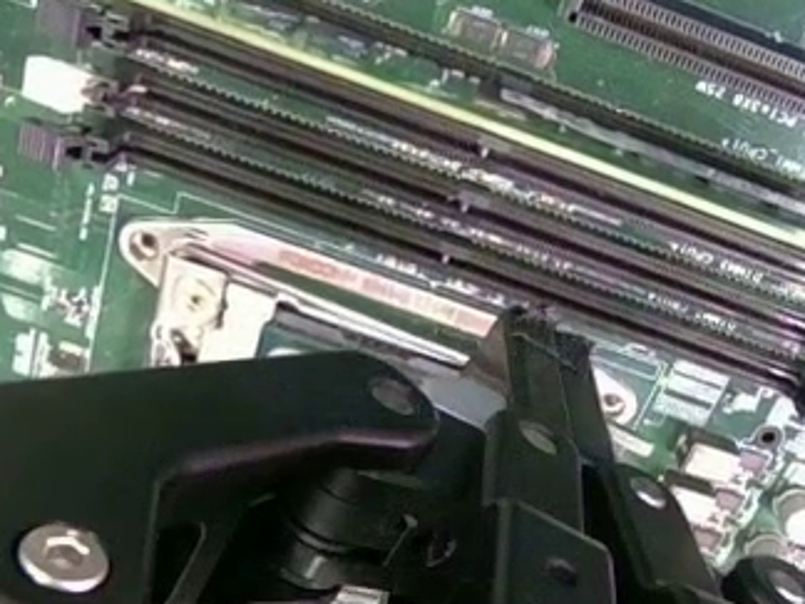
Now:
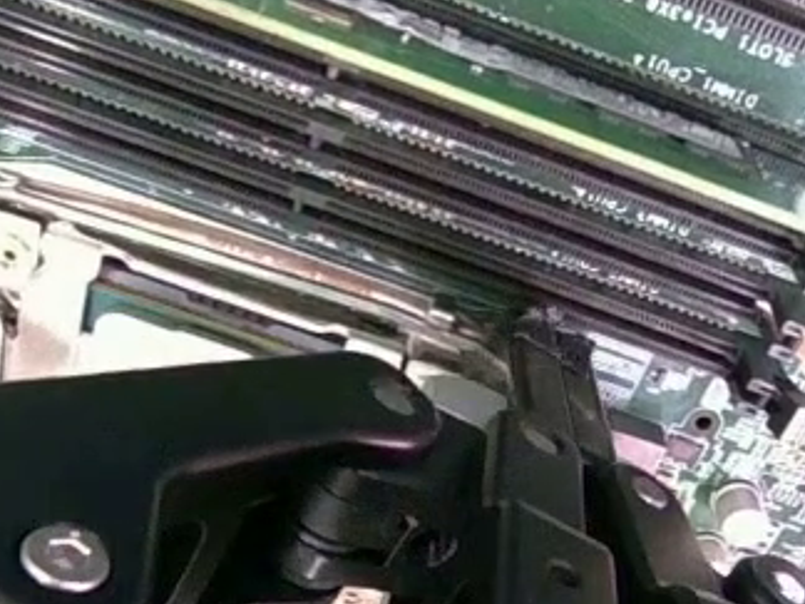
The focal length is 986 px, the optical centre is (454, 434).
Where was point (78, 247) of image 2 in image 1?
[257, 294]
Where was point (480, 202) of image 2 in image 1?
[594, 255]
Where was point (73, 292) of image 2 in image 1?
[249, 331]
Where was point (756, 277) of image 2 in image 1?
out of view
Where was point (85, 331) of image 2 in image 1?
hidden
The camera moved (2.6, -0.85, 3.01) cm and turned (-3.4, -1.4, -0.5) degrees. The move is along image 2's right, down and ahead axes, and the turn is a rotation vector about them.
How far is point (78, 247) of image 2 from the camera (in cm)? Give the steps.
In image 1: (257, 294)
Lens distortion: small
Without the rotation = (257, 294) rotated by (3.4, 1.4, 0.5) degrees = (282, 233)
Shift in x = 282 - 78 = 204 px
Pixels from centre = 282 - 454 = -172 px
Depth = (focal length * move right - pixels from centre * move ahead) / shift = (986 * 2.6 - (-172) * 3.01) / 204 = (2563.6 - (-517.72)) / 204 = 3081.32 / 204 = 15.1 cm
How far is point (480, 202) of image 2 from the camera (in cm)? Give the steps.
In image 1: (594, 255)
Lens distortion: small
Without the rotation = (594, 255) rotated by (3.4, 1.4, 0.5) degrees = (622, 194)
Shift in x = 622 - 480 = 142 px
Pixels from centre = 622 - 454 = 168 px
Depth = (focal length * move right - pixels from centre * move ahead) / shift = (986 * 2.6 - 168 * 3.01) / 142 = (2563.6 - 505.68) / 142 = 2057.92 / 142 = 14.5 cm
